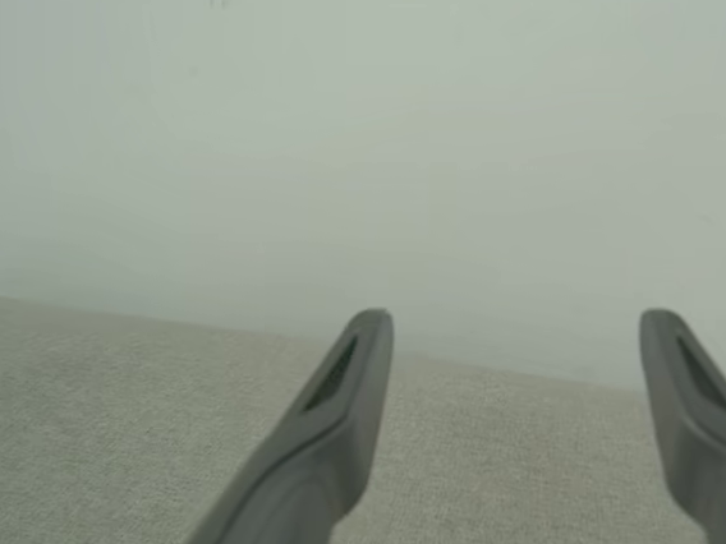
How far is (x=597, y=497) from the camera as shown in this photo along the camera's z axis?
0.32m

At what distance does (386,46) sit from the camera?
0.60 meters

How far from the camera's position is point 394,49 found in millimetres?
598

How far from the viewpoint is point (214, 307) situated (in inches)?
30.05

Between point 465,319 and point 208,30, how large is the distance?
38.2cm

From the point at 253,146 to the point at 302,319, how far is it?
0.633 feet

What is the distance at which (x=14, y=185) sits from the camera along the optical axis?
802 millimetres

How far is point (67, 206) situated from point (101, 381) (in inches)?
15.76

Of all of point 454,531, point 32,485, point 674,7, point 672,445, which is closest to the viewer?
point 672,445

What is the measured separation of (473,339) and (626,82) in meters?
0.30

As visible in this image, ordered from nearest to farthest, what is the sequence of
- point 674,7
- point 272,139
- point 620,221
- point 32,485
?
point 32,485, point 674,7, point 620,221, point 272,139

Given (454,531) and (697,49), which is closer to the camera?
(454,531)

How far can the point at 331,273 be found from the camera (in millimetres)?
698

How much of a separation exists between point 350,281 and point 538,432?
13.63 inches

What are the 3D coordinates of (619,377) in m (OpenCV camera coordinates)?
(0.269, 0.112, 0.621)

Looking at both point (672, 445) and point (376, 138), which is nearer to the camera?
point (672, 445)

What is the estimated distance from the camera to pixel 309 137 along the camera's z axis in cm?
65.5

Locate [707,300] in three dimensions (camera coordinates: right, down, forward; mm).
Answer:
(339, 27, 565)

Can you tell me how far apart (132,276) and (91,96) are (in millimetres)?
200

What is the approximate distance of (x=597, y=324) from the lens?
61.3 cm

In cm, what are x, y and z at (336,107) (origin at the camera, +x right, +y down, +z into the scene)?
(-2.4, -16.1, 63.5)

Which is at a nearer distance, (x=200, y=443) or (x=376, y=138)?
(x=200, y=443)

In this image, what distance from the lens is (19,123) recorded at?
2.523ft
